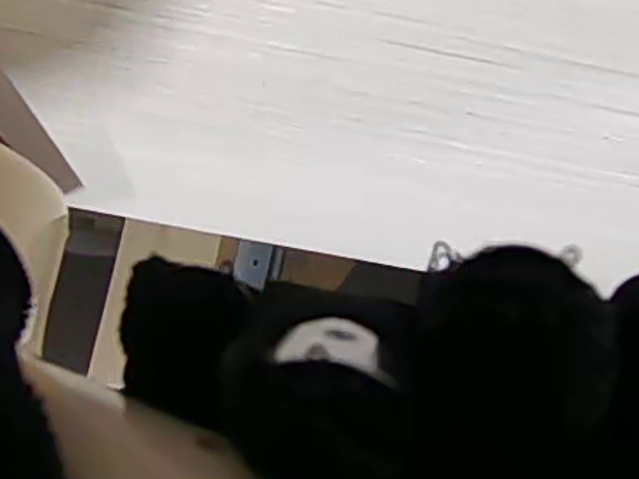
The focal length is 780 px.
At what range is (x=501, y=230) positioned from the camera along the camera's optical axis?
31.8 cm

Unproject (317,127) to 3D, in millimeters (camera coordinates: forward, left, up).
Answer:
(251, 0, 36)

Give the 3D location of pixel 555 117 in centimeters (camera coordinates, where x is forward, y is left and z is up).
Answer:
(21.4, -6.7, 3.4)

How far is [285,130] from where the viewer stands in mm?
256

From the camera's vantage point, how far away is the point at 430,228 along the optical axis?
332 mm

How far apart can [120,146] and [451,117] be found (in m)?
0.135

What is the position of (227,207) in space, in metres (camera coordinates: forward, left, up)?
(0.357, 0.041, 0.015)

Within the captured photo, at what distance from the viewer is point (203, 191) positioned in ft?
1.111

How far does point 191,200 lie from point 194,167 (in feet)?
0.156

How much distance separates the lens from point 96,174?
0.341 metres

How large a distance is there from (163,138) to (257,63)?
0.081 metres

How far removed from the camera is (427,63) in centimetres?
19.8

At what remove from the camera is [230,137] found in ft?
0.897

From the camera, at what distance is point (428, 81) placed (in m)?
0.208

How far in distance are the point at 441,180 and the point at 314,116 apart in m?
0.059

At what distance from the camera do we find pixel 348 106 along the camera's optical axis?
23.1cm
